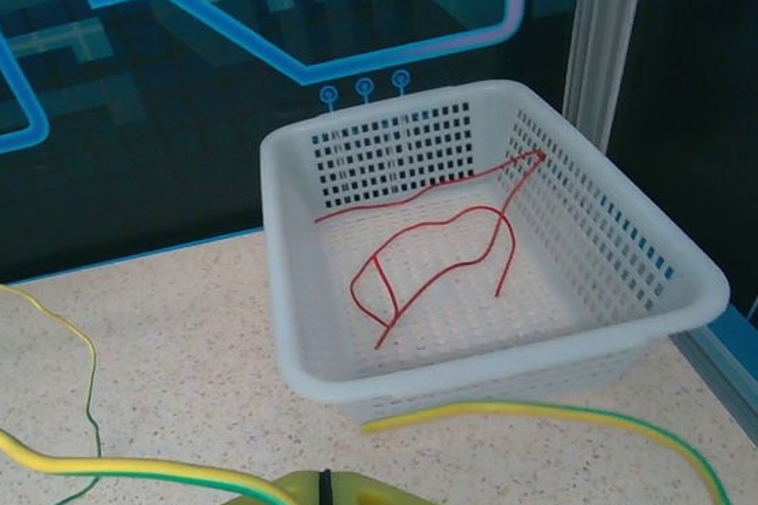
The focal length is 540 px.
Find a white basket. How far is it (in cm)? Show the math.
Position in the image: (607, 277)
Opposite edges: (270, 272), (668, 218)
Size in the image = √((668 − 270)² + (272 − 218)²) = 402 px
Actual size ≈ 26.5 cm
Depth = focal length × actual size ÷ size in the image = 540 × 26.5 ÷ 402 = 35.6 cm
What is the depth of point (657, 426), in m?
0.36
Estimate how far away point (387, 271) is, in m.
0.51
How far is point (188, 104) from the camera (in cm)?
52.9
